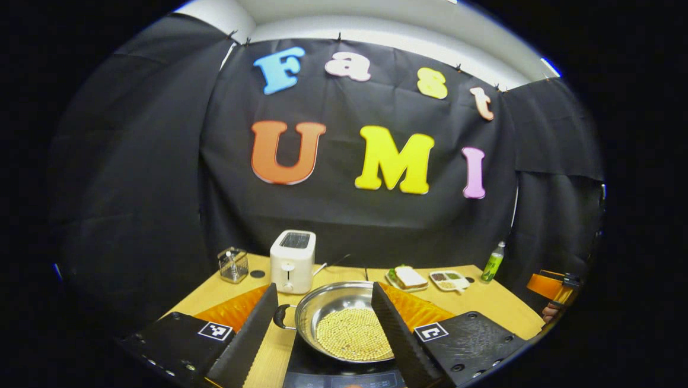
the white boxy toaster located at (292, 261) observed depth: 0.451 m
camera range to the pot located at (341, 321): 0.309 m
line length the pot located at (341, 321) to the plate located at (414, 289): 0.333 m
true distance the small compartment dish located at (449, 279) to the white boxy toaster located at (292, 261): 0.583 m
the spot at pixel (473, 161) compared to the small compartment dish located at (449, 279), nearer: the small compartment dish located at (449, 279)
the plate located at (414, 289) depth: 0.527 m
